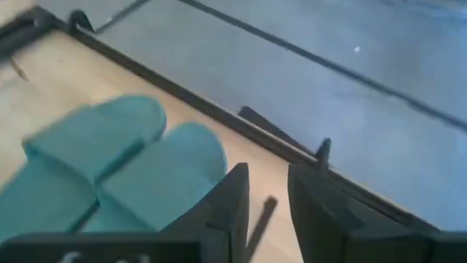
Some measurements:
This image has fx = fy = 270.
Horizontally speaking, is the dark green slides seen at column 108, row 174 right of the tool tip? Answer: no
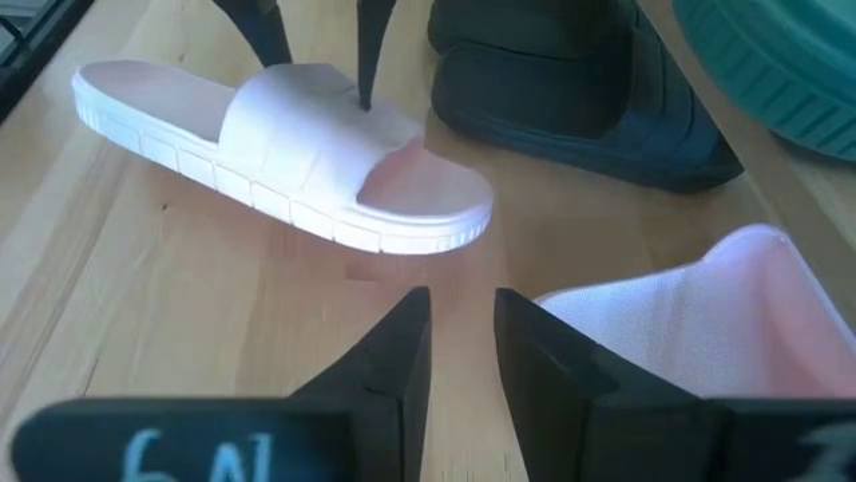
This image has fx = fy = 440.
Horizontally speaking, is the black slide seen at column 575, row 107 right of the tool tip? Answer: yes
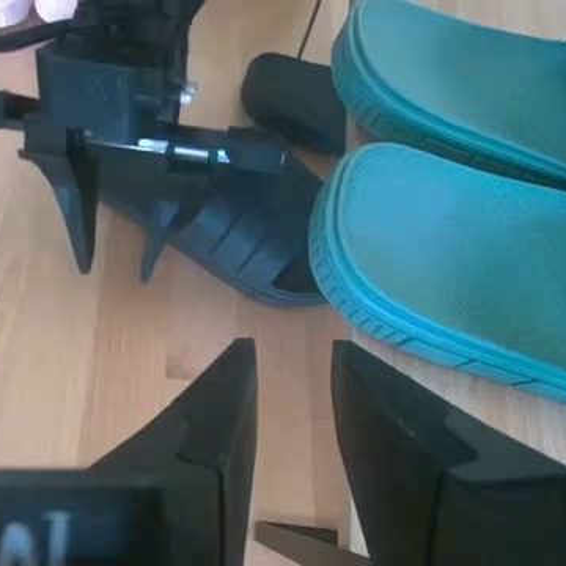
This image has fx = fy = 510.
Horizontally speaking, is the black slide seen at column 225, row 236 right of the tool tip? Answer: no
